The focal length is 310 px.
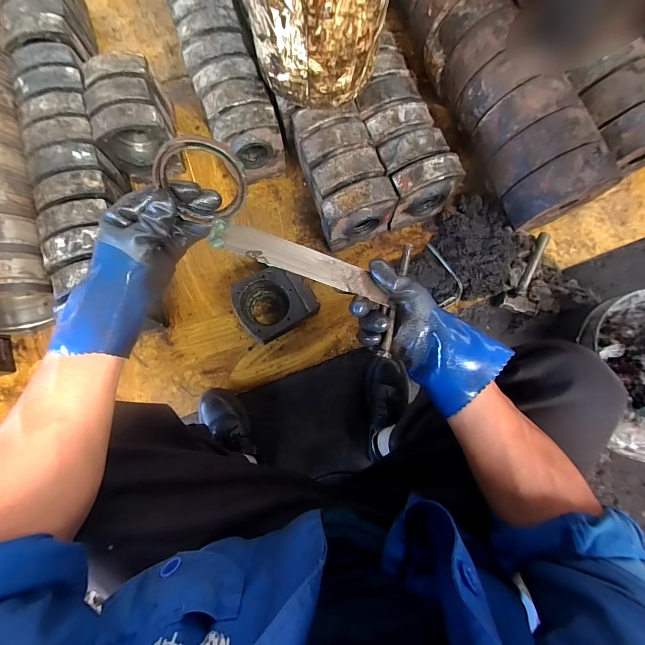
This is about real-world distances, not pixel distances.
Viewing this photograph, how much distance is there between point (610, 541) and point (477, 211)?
0.747 meters

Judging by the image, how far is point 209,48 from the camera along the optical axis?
718mm

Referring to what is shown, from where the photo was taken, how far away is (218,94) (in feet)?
2.324

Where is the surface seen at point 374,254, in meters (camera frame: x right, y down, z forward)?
(0.141, -0.186, 0.845)

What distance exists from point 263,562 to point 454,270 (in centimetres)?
73.5

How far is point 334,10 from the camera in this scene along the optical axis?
496mm

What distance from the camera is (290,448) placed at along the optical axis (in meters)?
0.774

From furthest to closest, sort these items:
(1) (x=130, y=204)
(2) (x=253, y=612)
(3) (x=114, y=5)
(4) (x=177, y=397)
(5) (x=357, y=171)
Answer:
(3) (x=114, y=5), (4) (x=177, y=397), (5) (x=357, y=171), (1) (x=130, y=204), (2) (x=253, y=612)

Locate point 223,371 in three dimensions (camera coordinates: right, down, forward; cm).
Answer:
(-25.4, 12.5, 78.3)

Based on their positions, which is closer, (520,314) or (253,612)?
(253,612)

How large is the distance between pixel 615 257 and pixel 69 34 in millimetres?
1515

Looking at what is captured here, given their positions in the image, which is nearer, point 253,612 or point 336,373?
point 253,612

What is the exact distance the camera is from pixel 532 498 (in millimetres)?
298

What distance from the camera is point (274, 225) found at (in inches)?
33.59

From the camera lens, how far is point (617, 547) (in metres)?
0.266

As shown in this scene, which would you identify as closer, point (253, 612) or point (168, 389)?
point (253, 612)

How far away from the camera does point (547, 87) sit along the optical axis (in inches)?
25.61

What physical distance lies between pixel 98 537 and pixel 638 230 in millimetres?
1292

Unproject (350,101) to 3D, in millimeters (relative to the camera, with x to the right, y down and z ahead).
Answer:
(63, -502, 700)

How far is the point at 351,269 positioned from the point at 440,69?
76.6cm

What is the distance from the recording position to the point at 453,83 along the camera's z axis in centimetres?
77.1

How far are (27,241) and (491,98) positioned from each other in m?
1.068

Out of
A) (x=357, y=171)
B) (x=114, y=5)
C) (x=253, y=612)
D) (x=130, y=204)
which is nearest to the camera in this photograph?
(x=253, y=612)
